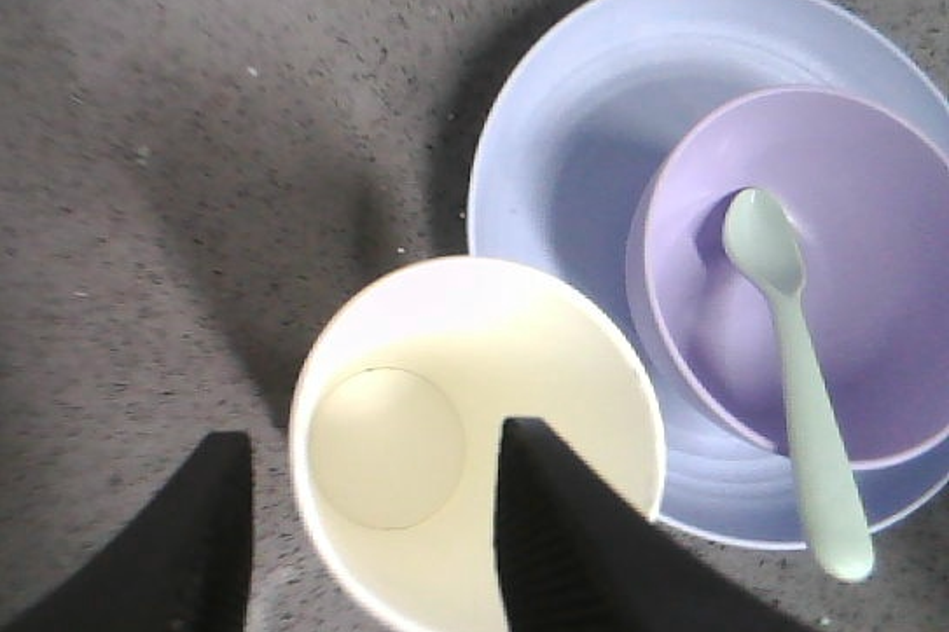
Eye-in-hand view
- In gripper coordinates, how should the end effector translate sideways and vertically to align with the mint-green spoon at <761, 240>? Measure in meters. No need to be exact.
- 0.15 m to the right, then 0.04 m down
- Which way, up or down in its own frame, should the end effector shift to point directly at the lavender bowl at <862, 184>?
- down
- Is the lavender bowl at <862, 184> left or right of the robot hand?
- right
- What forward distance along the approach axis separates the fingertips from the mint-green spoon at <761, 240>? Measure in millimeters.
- 214 mm
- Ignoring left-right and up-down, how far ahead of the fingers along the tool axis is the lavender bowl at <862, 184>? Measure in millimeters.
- 214 mm
